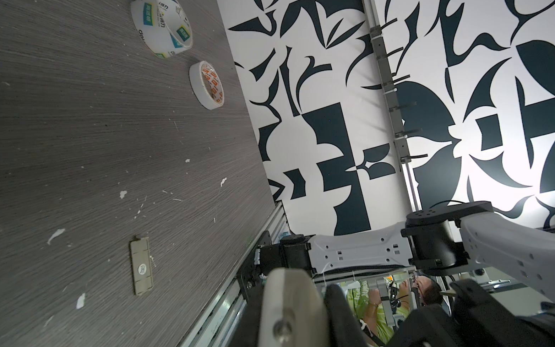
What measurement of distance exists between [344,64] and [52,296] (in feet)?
2.557

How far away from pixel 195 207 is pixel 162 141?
11.4cm

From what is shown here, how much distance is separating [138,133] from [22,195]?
0.470 feet

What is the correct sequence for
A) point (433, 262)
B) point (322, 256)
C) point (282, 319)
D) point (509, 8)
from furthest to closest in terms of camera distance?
point (509, 8)
point (322, 256)
point (433, 262)
point (282, 319)

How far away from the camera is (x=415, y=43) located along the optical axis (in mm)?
675

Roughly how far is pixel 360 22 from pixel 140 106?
2.189ft

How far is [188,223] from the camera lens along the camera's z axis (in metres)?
0.391

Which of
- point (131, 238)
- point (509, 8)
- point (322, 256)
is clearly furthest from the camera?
point (509, 8)

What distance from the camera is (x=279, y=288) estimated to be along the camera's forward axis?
75mm

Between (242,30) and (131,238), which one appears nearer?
(131,238)

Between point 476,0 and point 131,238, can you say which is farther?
point 476,0

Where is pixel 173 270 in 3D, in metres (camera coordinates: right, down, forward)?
(-0.141, 0.123, 0.343)

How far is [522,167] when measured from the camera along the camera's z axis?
66.5 centimetres

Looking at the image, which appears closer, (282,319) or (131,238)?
(282,319)

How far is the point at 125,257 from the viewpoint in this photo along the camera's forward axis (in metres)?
0.283

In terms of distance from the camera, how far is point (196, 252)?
0.394 m

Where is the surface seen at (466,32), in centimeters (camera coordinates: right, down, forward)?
(55.3, -38.5, 64.0)

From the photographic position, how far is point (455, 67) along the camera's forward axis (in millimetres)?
662

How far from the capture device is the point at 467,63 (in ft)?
2.143

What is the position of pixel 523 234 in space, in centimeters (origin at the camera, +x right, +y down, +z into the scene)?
(27.7, 6.5, 25.1)

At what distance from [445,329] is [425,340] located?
0.013m

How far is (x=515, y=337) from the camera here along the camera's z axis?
0.340 ft

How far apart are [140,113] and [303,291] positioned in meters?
0.358
